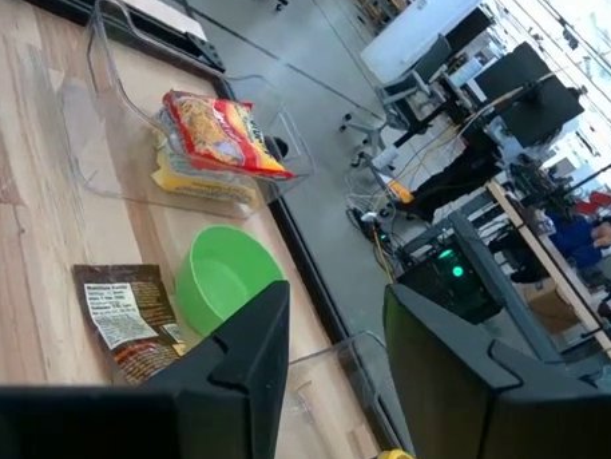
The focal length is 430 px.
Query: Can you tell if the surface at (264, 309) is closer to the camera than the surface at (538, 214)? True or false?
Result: True.
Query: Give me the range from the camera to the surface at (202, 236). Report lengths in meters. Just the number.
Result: 0.41
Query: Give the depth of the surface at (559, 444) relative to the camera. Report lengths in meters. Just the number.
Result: 0.05
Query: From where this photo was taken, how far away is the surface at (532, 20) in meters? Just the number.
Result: 4.16
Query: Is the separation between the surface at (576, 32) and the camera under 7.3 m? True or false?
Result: True.
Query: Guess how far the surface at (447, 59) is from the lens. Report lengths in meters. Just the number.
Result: 3.49
